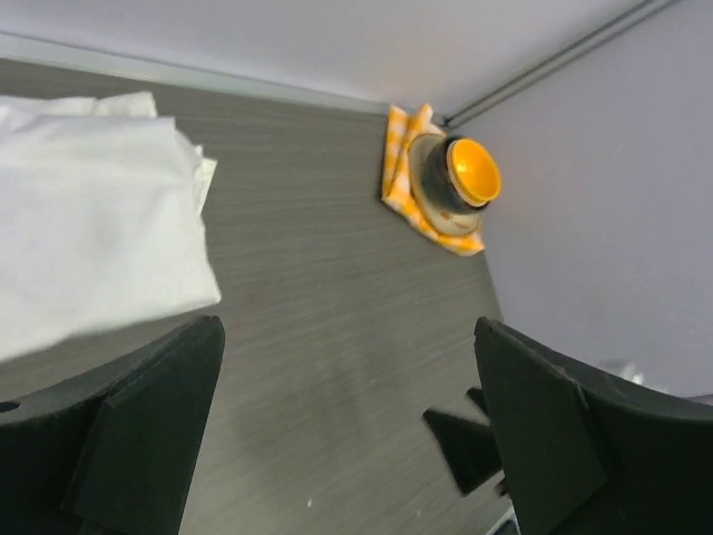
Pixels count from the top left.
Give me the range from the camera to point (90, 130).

38.2 cm

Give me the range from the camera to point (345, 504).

52.8 cm

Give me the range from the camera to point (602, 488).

7.3 cm

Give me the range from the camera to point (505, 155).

86.4 cm

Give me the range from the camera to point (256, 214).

54.4 cm

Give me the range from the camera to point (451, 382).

70.9 cm

